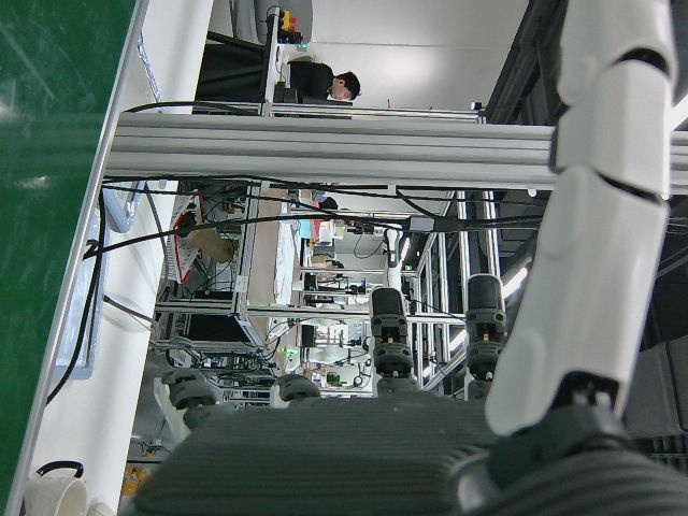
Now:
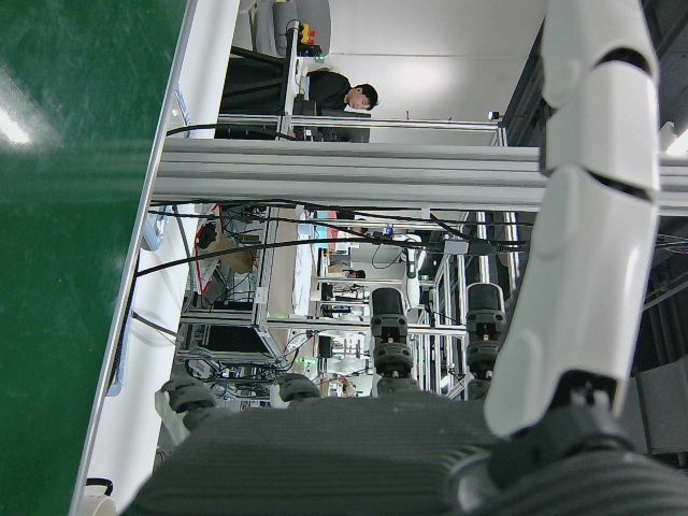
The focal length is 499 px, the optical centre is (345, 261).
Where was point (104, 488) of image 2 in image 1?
[74, 471]
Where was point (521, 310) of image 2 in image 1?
moved
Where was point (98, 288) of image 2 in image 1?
[45, 252]
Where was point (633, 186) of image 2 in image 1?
moved
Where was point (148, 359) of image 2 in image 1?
[122, 344]
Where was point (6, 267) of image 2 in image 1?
out of view
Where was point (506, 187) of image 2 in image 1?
[471, 164]
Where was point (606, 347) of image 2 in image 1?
moved
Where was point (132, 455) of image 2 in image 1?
[106, 440]
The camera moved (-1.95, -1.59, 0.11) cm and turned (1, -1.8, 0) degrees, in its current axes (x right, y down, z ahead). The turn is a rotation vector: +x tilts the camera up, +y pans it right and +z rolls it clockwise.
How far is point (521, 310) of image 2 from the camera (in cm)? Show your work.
Same point in image 1: it moved, so can't triangulate
Estimated depth ~ 16.1 cm
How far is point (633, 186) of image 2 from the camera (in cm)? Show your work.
Same point in image 1: it moved, so can't triangulate
Estimated depth ~ 15.2 cm
